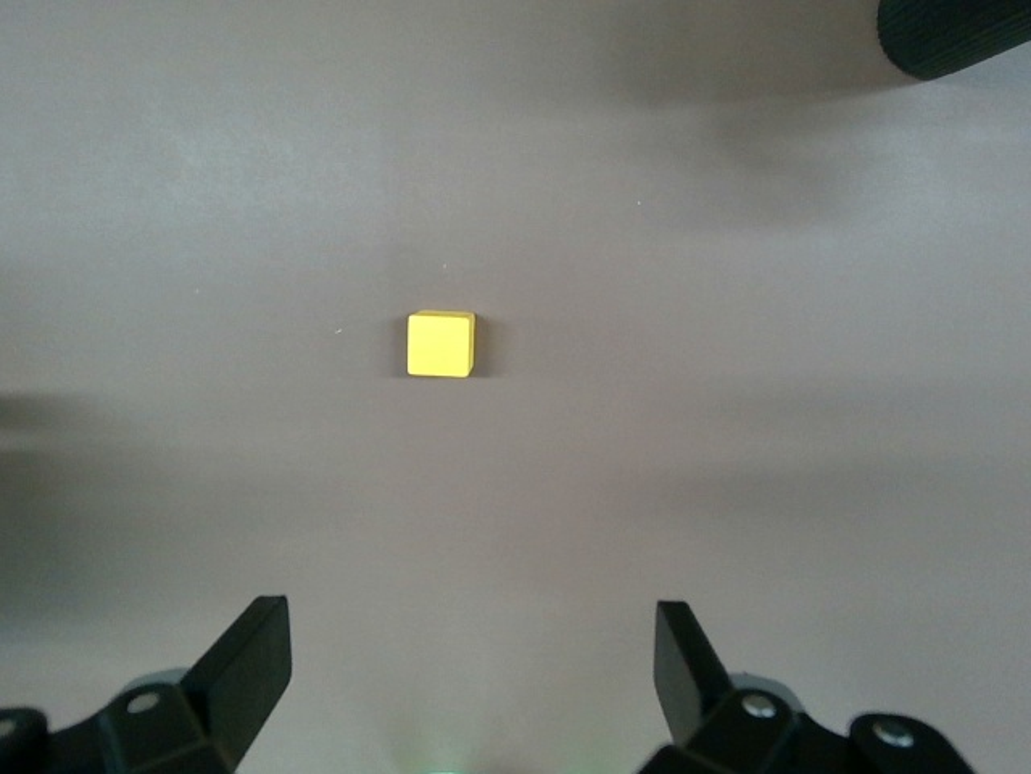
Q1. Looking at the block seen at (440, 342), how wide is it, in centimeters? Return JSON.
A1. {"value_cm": 5.7}

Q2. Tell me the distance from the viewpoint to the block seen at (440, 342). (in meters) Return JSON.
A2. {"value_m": 0.512}

